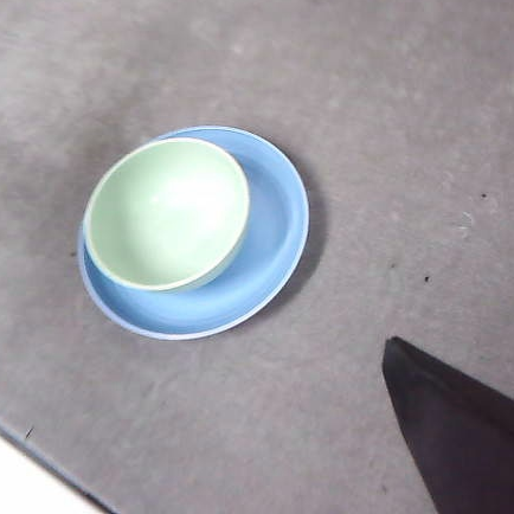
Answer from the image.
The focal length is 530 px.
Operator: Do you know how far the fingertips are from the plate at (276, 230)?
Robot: That's about 0.322 metres.
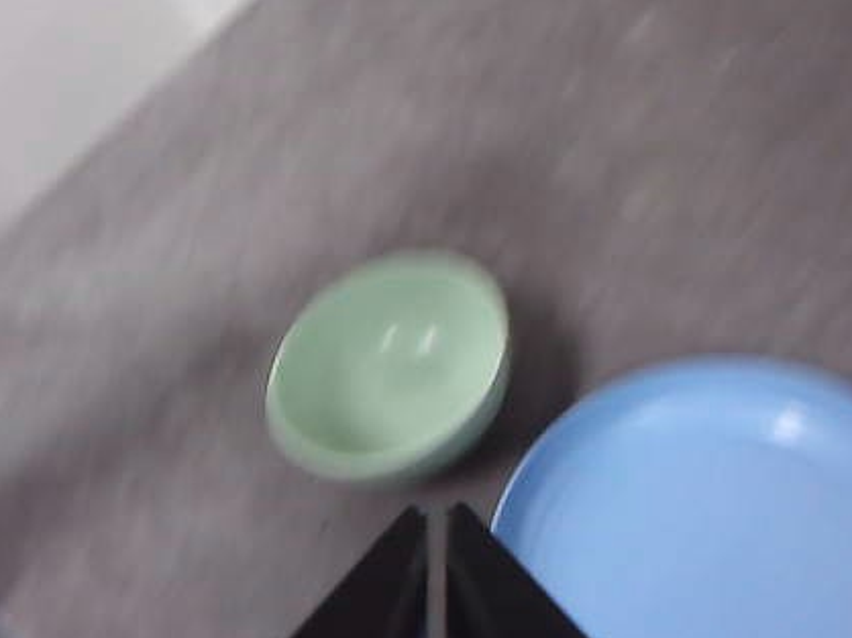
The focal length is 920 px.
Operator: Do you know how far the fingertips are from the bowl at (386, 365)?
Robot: That's about 0.416 metres.
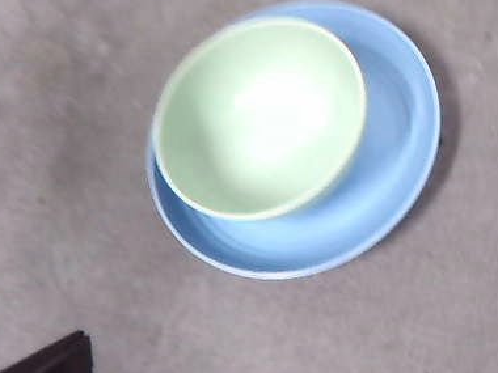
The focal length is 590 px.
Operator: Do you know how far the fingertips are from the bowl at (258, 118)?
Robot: That's about 0.310 metres.
